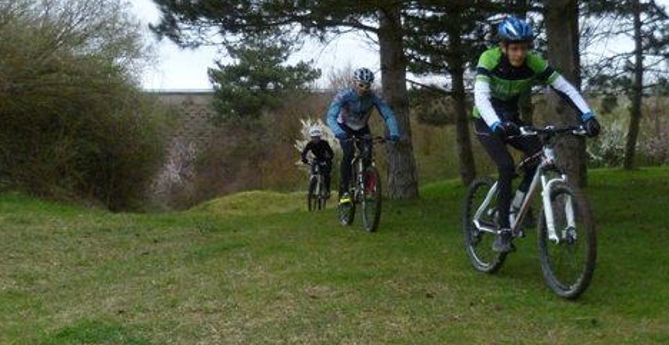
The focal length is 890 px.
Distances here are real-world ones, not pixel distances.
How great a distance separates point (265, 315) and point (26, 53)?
1291 centimetres

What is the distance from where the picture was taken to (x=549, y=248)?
6196 mm

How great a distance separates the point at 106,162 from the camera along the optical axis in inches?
810

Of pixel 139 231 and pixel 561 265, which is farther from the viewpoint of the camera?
pixel 139 231

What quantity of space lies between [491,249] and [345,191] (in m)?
3.46

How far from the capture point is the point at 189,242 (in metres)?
9.67

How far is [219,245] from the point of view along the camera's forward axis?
8.98m

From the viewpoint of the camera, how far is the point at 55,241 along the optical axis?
9.95m

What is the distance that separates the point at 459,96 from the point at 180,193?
19.6 m

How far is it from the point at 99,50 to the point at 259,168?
17.2 meters

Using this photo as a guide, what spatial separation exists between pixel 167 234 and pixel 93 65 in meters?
8.95

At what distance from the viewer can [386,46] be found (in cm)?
1359

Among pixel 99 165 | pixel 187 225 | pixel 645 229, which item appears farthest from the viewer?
pixel 99 165

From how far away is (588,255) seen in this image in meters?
5.63

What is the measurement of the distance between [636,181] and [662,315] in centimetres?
1491

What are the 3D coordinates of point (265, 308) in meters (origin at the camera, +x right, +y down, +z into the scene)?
(-0.46, 0.90, 5.91)

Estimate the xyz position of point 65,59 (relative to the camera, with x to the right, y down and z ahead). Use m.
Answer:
(-5.32, -2.23, 17.91)

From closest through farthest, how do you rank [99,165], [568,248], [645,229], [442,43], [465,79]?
[568,248] < [645,229] < [442,43] < [465,79] < [99,165]

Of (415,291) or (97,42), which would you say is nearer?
(415,291)

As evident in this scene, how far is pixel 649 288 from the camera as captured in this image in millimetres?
6171

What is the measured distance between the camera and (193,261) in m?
8.15

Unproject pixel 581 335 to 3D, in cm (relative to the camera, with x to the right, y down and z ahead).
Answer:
(142, 94, 508)

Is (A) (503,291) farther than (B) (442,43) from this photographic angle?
No
